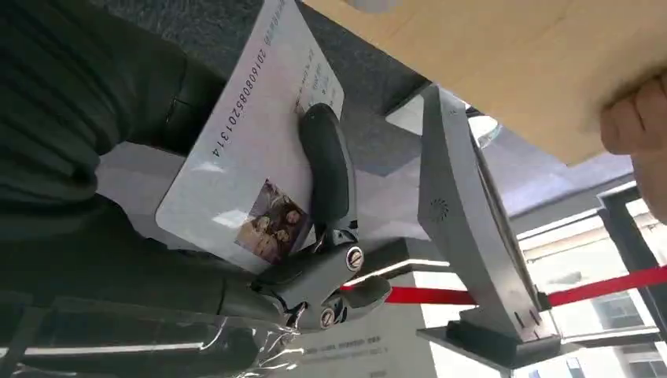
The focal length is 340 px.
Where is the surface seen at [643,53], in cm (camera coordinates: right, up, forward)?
(26.9, 12.0, 29.4)

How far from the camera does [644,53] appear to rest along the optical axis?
11.60 inches

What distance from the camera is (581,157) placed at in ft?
1.522

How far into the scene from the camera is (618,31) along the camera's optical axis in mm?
269

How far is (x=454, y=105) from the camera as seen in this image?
56.66 inches

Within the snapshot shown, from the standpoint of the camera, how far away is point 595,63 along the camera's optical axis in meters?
0.298

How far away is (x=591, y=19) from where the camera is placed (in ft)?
0.836

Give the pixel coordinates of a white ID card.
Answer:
(252, 150)

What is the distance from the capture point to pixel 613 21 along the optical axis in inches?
10.22

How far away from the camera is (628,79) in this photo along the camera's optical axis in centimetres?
32.2

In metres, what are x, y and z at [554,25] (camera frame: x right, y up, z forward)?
(0.166, 0.125, 0.255)
